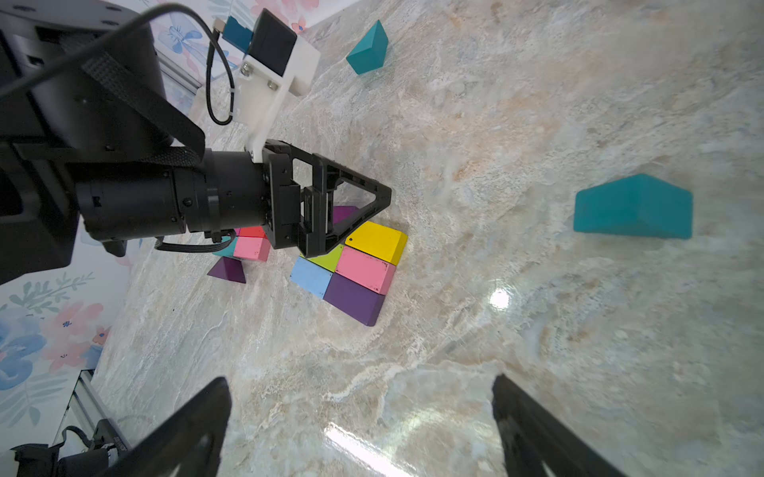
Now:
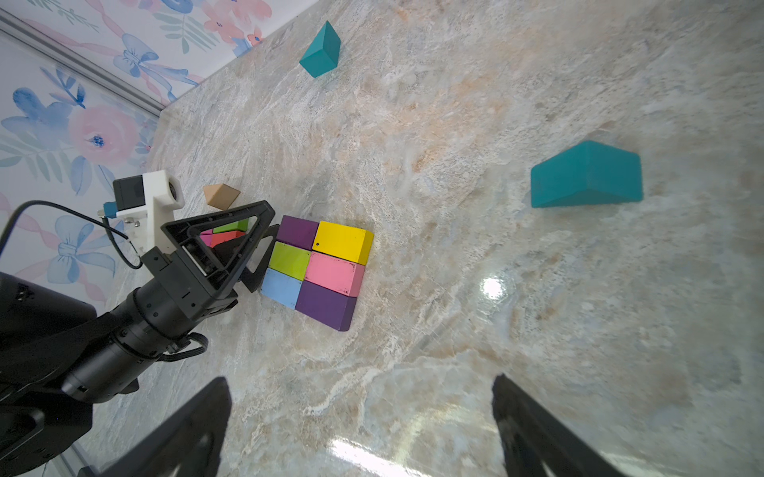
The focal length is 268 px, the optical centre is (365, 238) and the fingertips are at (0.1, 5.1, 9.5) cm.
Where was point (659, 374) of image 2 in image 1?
[689, 409]
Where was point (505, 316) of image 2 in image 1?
[535, 333]
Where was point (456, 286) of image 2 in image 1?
[488, 297]
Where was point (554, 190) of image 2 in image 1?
[600, 218]
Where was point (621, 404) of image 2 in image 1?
[647, 432]
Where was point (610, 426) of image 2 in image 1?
[633, 451]
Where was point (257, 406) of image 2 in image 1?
[277, 385]
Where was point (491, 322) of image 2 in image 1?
[520, 336]
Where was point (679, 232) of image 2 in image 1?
[726, 275]
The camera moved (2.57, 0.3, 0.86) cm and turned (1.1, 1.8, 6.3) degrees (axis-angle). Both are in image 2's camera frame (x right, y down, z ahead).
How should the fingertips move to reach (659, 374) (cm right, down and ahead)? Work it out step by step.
Match in image 1: (689, 409)
Lens distortion: small, but non-square pixels can throw off triangulation
Depth ≈ 14.4 cm
Right of the camera ≈ 15.9 cm
Down from the camera ≈ 6.8 cm
Offset = (right, down, depth) - fingertips = (15.9, 6.8, 14.4) - (0.1, 5.1, 9.5) = (15.8, 1.7, 4.9) cm
If I closed now, would that point be between the fingertips? no
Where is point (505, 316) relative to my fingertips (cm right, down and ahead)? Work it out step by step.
Match in image 1: (535, 333)
Lens distortion: small
With the camera's turn undone = (535, 333) rotated by (-1.1, -1.8, -6.3) degrees = (534, 318)
Parallax in x = 534 - 505 = 29 px
Pixels from centre = 534 - 365 = 169 px
Depth = (focal length · move right - pixels from centre · move ahead) / parallax = (268 · 2.57 - 169 · 0.86) / 29 = (688.76 - 145.34) / 29 = 543.42 / 29 = 18.7 cm
Right of the camera ≈ 9.8 cm
Down from the camera ≈ 5.1 cm
Offset = (right, down, depth) - fingertips = (9.8, 5.1, 18.7) - (0.1, 5.1, 9.5) = (9.7, 0.0, 9.2) cm
If I closed now, would that point be between the fingertips? no
